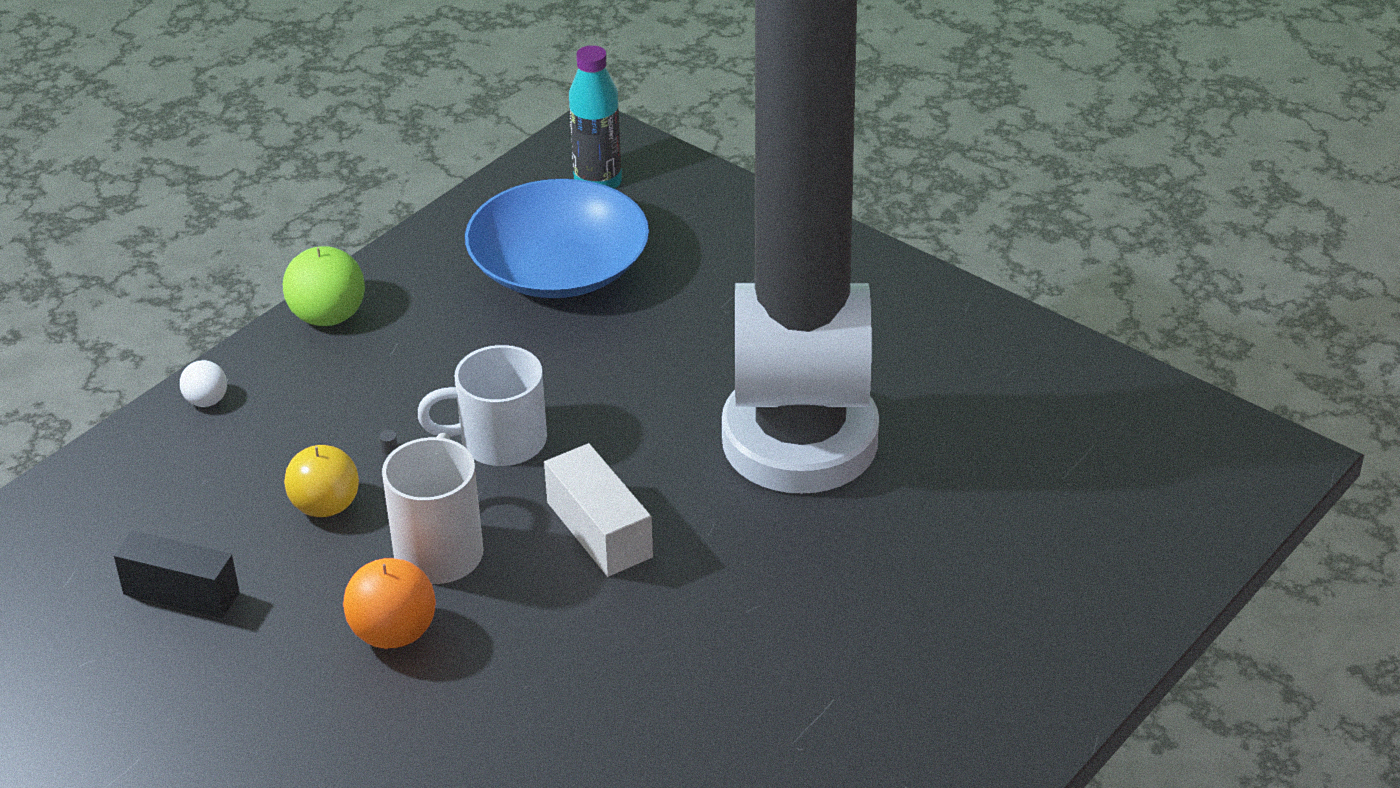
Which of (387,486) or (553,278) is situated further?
(553,278)

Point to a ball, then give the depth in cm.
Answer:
(203,383), 214.4 cm

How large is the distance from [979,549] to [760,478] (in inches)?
8.03

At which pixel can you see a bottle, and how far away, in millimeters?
[595,120], 2359 millimeters

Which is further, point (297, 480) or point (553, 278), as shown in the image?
point (553, 278)

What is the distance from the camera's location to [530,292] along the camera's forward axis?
2.243 meters

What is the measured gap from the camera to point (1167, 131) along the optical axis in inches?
145.45

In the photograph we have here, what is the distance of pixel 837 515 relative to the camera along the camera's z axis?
6.729ft

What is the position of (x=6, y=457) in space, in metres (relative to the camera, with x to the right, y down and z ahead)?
(-0.937, 0.086, 3.154)

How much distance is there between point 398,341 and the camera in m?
2.241

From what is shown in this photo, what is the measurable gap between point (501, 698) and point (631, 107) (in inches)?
78.82

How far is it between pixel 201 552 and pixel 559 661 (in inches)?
12.49

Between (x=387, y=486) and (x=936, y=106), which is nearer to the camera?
(x=387, y=486)

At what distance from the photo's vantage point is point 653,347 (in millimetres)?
2229

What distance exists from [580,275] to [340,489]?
1.299 feet

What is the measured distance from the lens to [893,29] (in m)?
3.932

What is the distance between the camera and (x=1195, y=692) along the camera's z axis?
9.206 ft

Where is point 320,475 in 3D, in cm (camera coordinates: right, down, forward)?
(-32.8, 7.1, 202.0)

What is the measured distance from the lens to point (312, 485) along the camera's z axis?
201.9cm
